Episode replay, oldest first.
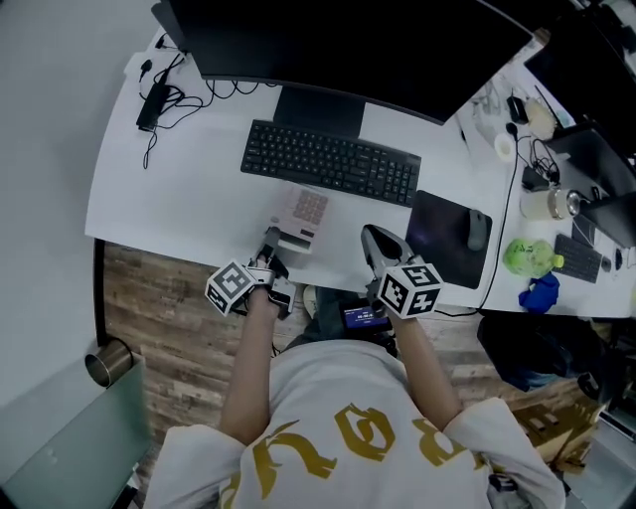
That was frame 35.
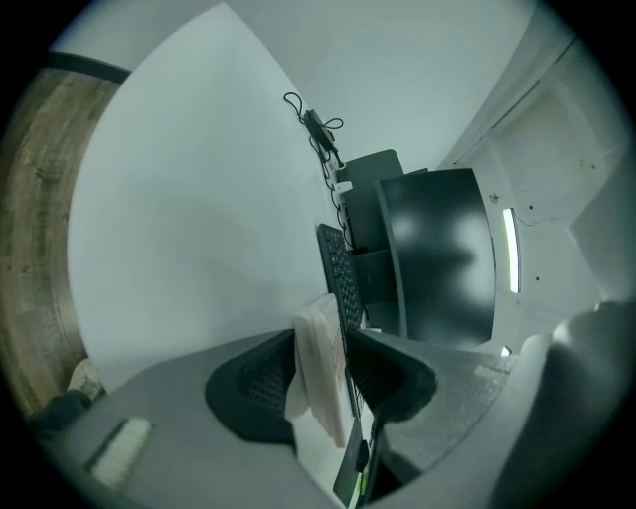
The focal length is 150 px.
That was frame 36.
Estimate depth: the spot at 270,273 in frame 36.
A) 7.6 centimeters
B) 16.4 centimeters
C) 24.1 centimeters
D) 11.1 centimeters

D)

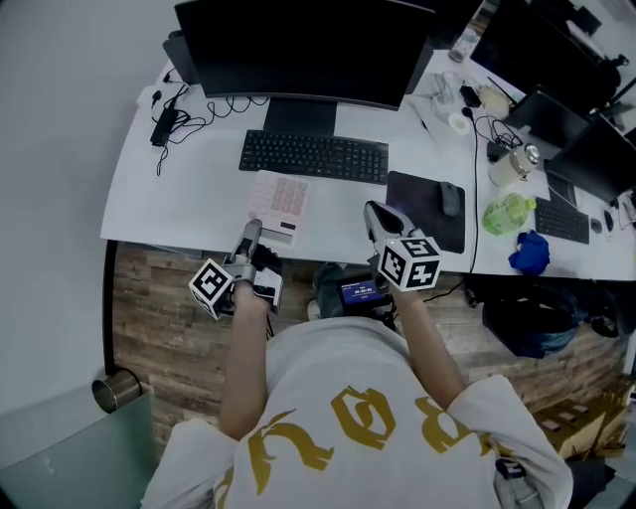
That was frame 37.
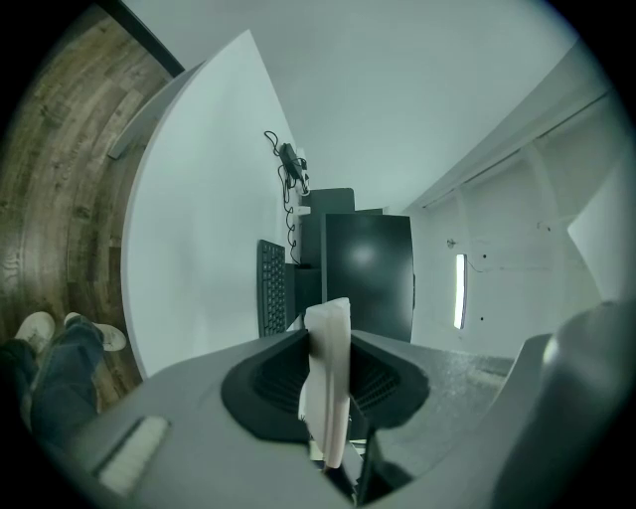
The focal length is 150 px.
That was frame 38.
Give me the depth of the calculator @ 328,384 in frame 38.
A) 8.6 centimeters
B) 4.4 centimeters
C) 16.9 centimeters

A)

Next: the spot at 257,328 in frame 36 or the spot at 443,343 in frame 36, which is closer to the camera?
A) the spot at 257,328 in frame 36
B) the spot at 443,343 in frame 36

A)

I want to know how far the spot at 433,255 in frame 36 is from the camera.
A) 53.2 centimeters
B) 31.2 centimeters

B)

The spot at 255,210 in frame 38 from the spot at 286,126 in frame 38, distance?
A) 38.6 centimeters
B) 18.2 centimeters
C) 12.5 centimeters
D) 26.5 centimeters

A)

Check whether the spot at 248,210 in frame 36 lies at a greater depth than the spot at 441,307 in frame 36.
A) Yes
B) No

B)

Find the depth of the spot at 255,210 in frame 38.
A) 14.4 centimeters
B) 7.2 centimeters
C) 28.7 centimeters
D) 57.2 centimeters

C)

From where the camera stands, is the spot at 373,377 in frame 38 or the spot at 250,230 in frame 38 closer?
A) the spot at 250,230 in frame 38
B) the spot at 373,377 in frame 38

B)

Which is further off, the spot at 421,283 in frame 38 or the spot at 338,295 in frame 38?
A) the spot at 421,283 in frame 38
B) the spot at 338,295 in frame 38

A)

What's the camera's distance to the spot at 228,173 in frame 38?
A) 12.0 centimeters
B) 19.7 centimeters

B)

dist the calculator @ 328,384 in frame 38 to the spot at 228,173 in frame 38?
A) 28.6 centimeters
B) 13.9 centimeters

A)

